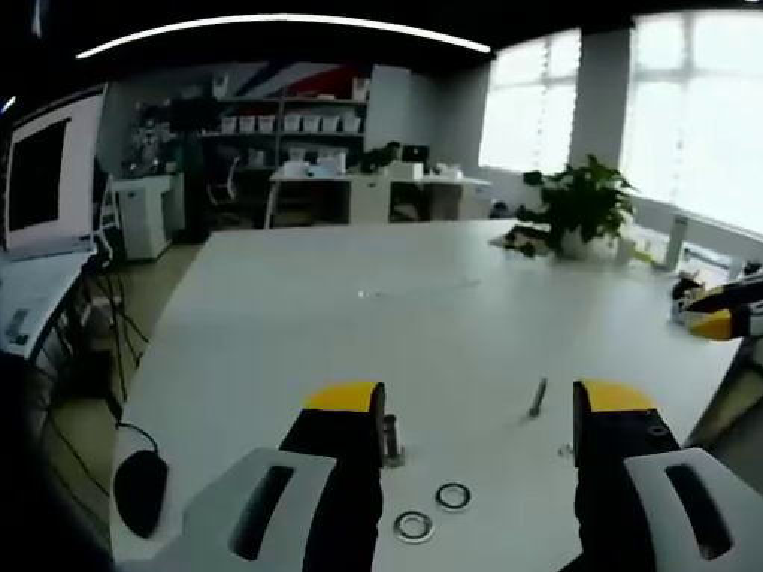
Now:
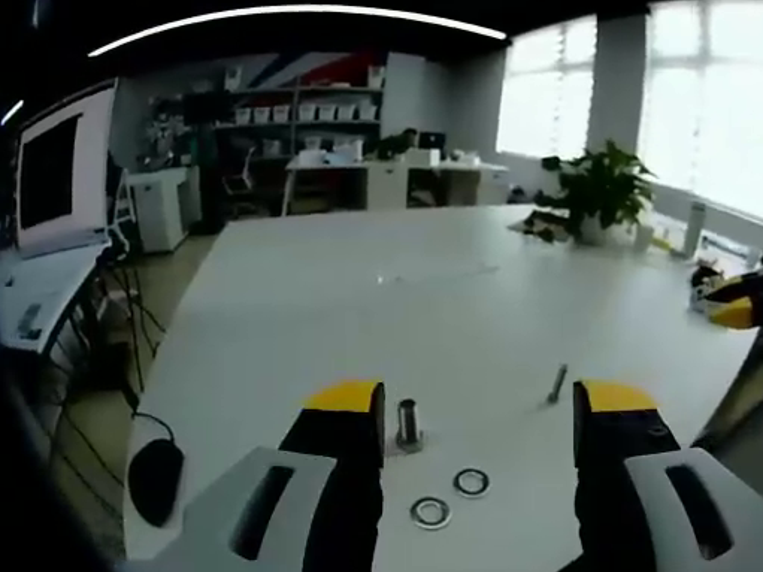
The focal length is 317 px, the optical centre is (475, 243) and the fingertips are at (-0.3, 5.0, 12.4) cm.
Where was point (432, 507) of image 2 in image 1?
[415, 521]
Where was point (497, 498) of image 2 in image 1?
[480, 511]
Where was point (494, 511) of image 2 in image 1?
[478, 524]
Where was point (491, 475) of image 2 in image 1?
[473, 489]
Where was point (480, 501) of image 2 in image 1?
[462, 514]
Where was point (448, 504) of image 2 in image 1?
[431, 517]
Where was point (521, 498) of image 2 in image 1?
[506, 510]
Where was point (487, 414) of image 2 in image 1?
[469, 428]
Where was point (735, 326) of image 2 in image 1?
[715, 337]
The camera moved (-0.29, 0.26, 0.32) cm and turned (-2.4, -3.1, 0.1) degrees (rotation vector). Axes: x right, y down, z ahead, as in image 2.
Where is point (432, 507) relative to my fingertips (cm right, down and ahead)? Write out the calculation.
Match in image 1: (415, 521)
Lens distortion: too large to triangulate
Estimated depth ≈ 21.2 cm
Right of the camera ≈ -3.9 cm
Down from the camera ≈ 24.0 cm
Offset = (right, down, depth) - fingertips = (-3.9, 24.0, 21.2) - (-0.3, 5.0, 12.4) = (-3.6, 19.0, 8.8) cm
Between the fingers? no
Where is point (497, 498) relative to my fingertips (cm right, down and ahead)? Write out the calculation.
Match in image 1: (480, 511)
Lens distortion: too large to triangulate
Estimated depth ≈ 22.8 cm
Right of the camera ≈ 2.2 cm
Down from the camera ≈ 24.1 cm
Offset = (right, down, depth) - fingertips = (2.2, 24.1, 22.8) - (-0.3, 5.0, 12.4) = (2.5, 19.1, 10.4) cm
Between the fingers? no
